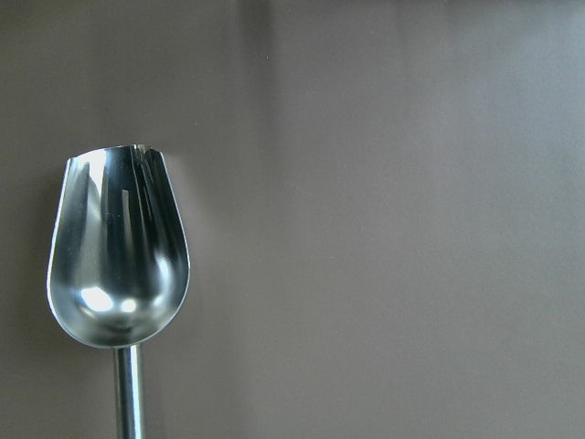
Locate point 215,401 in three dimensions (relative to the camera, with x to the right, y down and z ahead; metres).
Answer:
(-0.061, 0.141, 0.327)

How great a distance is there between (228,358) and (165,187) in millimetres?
140

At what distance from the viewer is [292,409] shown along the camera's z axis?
1.077 ft

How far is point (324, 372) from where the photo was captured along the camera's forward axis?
1.079 ft

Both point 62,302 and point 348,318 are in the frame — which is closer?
point 62,302

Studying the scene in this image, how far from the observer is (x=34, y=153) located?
12.72 inches

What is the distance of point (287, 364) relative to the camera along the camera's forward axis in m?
0.328

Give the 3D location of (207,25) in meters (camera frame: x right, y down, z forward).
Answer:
(-0.067, -0.149, 0.326)

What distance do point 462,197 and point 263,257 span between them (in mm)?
163

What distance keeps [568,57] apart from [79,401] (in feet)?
1.532

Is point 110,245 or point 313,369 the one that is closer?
point 110,245

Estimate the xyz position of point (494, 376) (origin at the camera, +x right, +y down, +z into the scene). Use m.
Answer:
(0.158, 0.125, 0.333)

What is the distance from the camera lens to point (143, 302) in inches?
11.82

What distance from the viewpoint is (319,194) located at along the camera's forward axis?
1.077ft

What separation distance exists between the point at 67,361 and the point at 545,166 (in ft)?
1.318

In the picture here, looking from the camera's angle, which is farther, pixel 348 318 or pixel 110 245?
pixel 348 318

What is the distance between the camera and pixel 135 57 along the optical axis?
325 mm

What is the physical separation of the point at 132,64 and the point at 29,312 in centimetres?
20.6

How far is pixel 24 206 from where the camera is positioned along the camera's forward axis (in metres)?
0.323

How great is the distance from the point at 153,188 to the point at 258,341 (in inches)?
5.54

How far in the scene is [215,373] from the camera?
0.327 m
